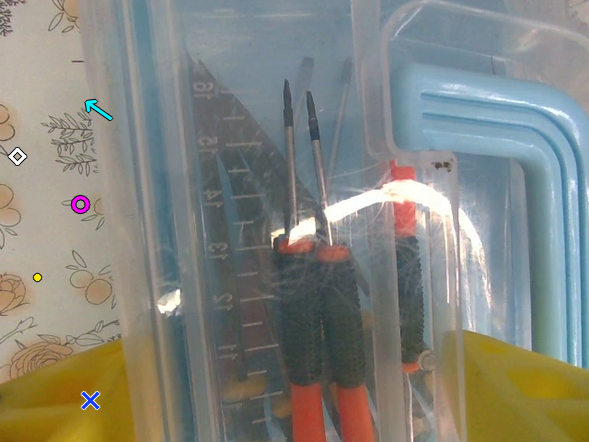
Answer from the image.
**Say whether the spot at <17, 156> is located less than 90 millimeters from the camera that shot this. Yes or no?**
No

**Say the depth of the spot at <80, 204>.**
172 millimeters

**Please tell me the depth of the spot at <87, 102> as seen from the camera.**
171 millimeters

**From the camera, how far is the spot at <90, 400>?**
62 millimeters

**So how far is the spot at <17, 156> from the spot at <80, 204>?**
34 millimeters

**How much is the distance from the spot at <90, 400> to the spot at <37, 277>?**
136 millimeters

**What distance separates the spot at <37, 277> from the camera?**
167 millimeters

